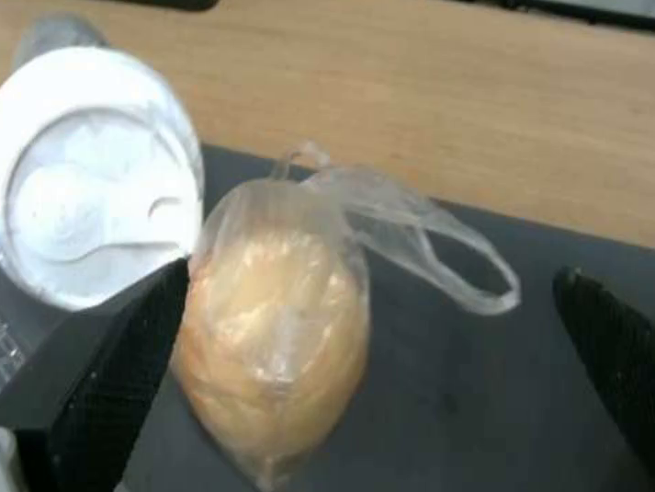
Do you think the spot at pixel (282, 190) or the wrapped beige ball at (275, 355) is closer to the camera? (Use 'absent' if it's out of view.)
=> The wrapped beige ball at (275, 355)
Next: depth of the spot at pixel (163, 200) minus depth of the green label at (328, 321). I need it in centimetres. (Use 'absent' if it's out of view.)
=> absent
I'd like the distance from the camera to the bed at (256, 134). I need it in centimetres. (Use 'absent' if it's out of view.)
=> absent
